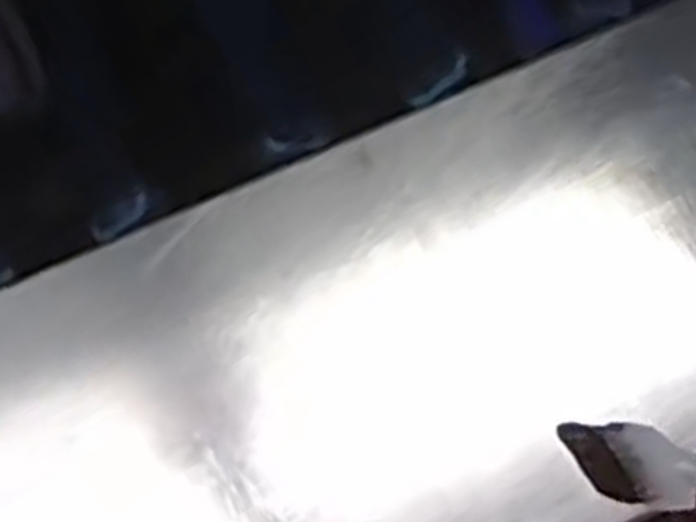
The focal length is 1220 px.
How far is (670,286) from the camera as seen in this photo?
23.56 inches

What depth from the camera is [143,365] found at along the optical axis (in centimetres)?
63.3

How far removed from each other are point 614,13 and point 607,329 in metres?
0.21

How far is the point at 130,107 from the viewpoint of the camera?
0.72m

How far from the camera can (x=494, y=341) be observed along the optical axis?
60.0 centimetres

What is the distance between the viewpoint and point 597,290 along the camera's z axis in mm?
600

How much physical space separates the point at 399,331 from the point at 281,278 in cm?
6.8

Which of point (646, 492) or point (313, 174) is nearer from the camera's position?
point (646, 492)

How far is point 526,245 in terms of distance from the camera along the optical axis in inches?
24.15

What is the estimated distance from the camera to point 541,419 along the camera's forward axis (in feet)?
1.93

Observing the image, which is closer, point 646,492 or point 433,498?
point 646,492

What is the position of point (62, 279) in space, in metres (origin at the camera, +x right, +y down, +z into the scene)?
(-0.144, 0.009, 0.641)

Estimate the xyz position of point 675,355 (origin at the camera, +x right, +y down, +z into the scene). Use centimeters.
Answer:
(16.1, 4.7, 58.8)

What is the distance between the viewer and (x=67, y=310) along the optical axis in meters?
0.64

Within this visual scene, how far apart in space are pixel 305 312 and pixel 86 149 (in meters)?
0.18

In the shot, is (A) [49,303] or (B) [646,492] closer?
(B) [646,492]

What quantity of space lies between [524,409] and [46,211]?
0.977 ft

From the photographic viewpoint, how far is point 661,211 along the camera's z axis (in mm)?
612

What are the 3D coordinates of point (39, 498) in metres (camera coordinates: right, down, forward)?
(-0.150, 0.117, 0.619)

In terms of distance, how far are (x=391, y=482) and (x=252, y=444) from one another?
7.4 centimetres

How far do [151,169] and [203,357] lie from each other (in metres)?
0.14
